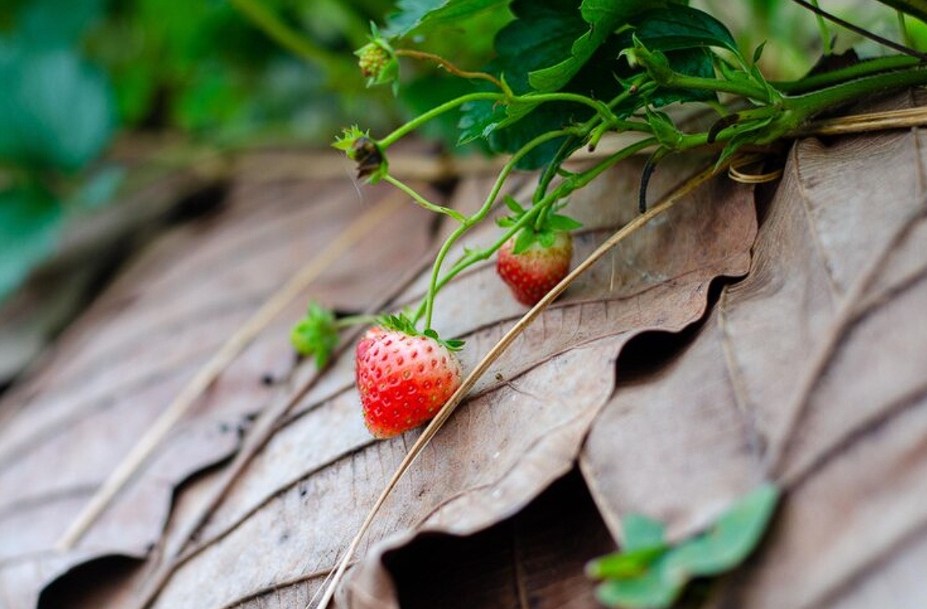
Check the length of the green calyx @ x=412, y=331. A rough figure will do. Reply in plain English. It's about 2 centimetres long.
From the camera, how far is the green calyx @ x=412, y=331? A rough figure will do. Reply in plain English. 35 centimetres or so.
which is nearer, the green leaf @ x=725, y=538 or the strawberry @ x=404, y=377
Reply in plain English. Going with the green leaf.
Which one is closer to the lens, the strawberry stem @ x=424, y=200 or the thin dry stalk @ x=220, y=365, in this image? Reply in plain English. I'd say the strawberry stem.
